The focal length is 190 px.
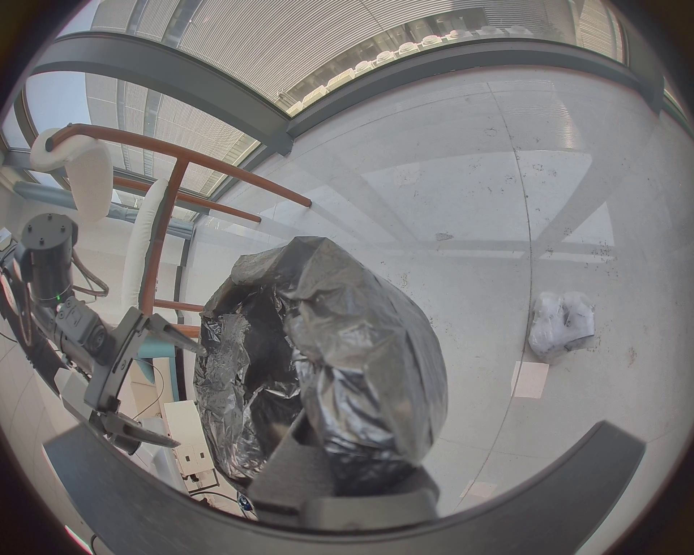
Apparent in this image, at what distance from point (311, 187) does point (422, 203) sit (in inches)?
15.30

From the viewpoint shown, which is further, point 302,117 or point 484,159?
point 302,117

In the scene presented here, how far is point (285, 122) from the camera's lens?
0.676 metres

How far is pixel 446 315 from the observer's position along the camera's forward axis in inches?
12.30

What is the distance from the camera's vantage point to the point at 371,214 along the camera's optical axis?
43.6 cm

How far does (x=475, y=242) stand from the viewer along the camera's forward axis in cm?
29.3

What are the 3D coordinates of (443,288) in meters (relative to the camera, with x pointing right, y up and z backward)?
(0.181, -0.020, -0.322)

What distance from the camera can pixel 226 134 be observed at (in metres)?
0.778

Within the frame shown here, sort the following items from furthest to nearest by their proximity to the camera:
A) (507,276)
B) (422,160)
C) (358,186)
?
(358,186), (422,160), (507,276)

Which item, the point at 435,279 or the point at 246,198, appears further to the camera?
the point at 246,198

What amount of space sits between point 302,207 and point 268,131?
0.420 m

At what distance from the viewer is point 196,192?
1.424m

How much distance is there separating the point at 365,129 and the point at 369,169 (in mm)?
167

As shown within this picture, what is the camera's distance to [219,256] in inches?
43.66

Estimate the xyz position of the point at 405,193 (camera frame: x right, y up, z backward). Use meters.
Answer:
(0.133, 0.189, -0.388)

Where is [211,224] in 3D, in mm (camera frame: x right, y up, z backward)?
(-1178, 474, -1396)

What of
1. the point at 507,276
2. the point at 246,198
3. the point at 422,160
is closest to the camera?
the point at 507,276

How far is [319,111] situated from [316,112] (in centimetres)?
1.5

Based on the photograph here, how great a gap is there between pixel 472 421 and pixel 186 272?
2.862 meters

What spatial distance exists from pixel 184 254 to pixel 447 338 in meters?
2.905

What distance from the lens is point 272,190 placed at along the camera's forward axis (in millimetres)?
473

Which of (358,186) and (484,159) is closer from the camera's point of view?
(484,159)

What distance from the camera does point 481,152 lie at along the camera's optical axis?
0.941 ft
